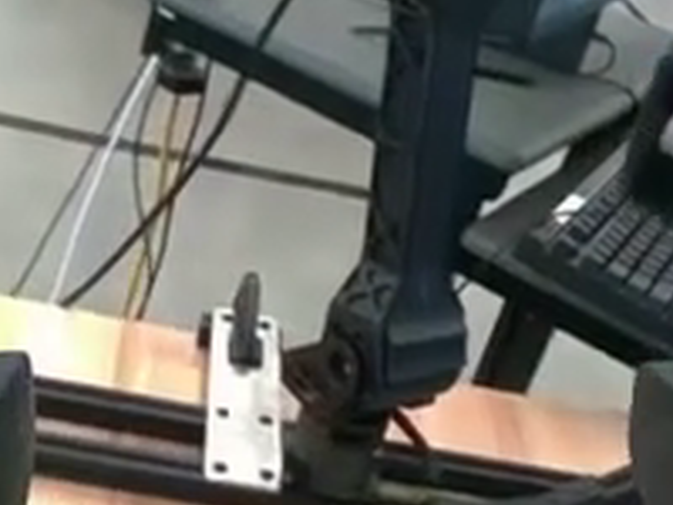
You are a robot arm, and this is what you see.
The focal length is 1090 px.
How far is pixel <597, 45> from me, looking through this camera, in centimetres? 123.9 cm
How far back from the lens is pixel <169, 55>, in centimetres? 122.1 cm
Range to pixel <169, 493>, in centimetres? 68.5 cm
